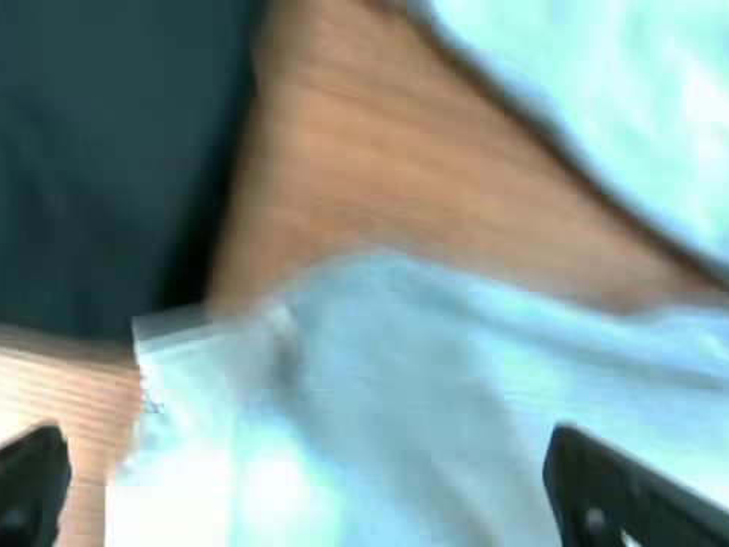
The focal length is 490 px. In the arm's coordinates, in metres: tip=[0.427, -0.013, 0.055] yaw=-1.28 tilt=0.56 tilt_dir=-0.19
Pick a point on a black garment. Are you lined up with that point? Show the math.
Black garment: pixel (34, 116)
Where the gripper would land: (251, 385)
Gap right in the picture ≈ -0.057 m
Gap up in the picture ≈ 0.069 m
Picture right, in the arm's axes = (cos(yaw), sin(yaw)) = (cos(-1.28), sin(-1.28)) = (0.287, -0.958)
Picture up, in the arm's axes = (-sin(yaw), cos(yaw)) = (0.958, 0.287)
Move = gap right × picture right + gap up × picture up = -0.057 × (0.287, -0.958) + 0.069 × (0.958, 0.287) = (0.050, 0.074) m
New position = tip + move = (0.427, -0.013) + (0.050, 0.074) = (0.477, 0.061) m
Distance to move = √(0.050² + 0.074²) = 0.089 m
Lined up (within 0.02 m)? 0.089 ≥ 0.02, so no
